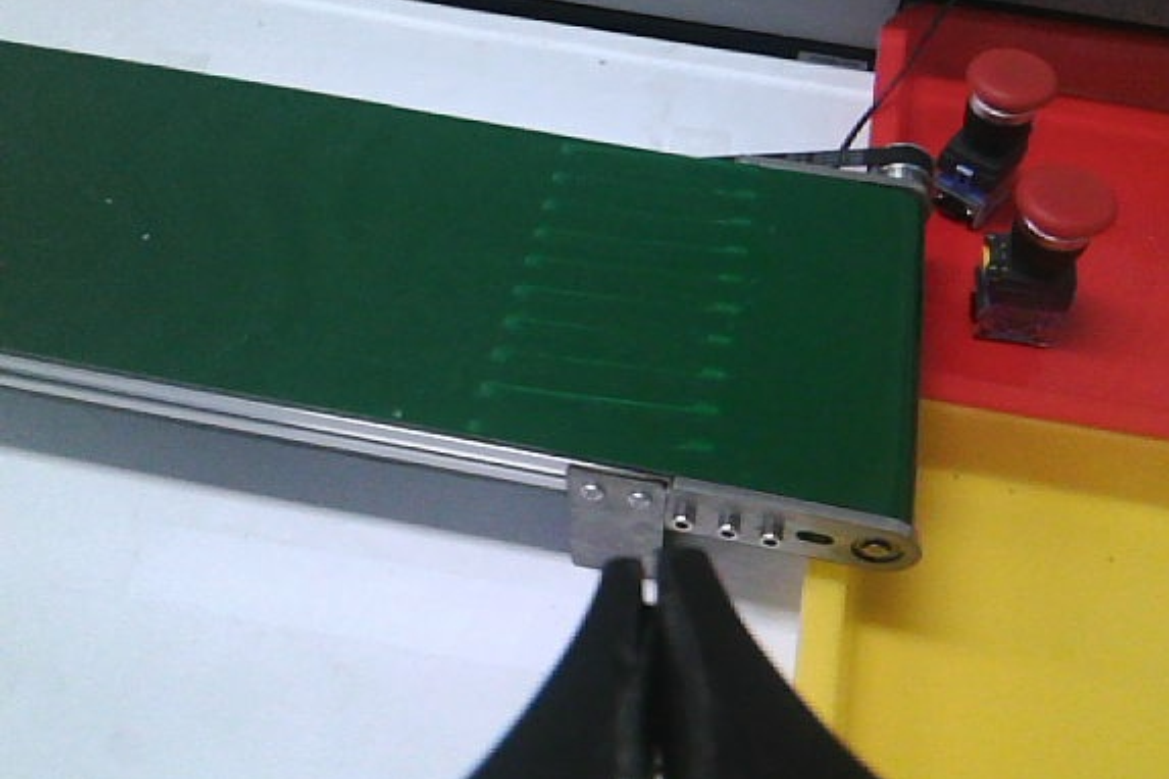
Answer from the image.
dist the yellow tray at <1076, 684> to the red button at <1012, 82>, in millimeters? ~244 millimeters.
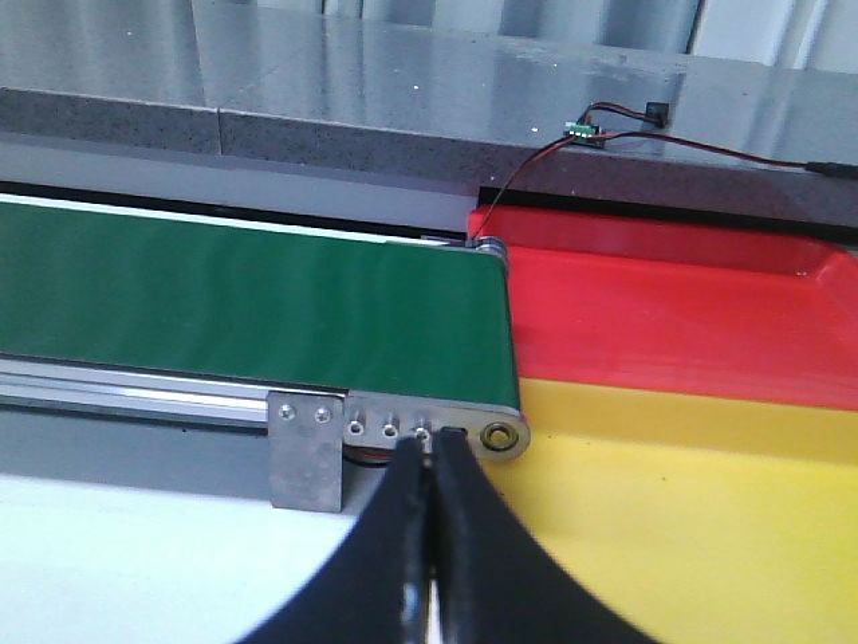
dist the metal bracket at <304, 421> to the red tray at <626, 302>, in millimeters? ~314 millimeters.
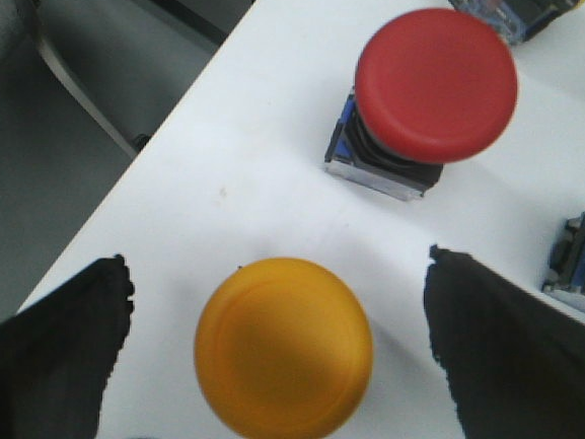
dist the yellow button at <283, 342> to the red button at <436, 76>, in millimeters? ~69 millimeters.
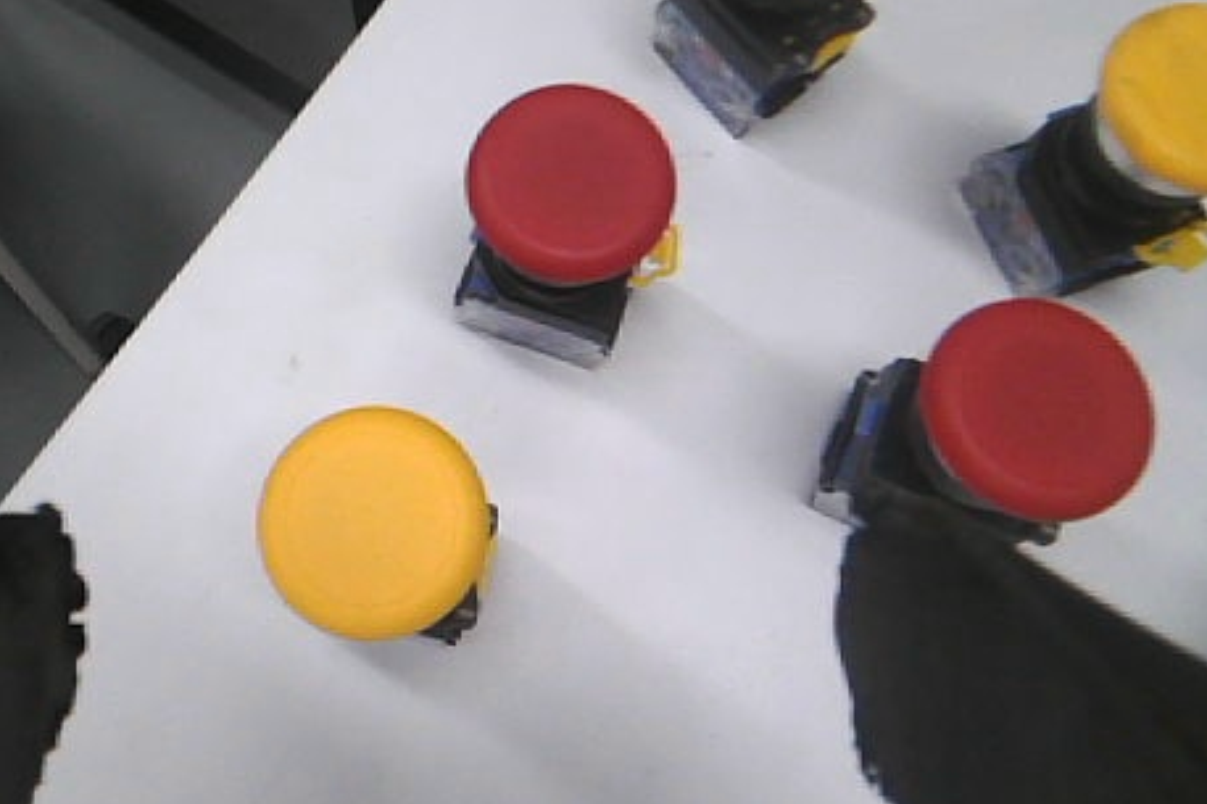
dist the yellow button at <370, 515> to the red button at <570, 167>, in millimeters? ~71 millimeters.
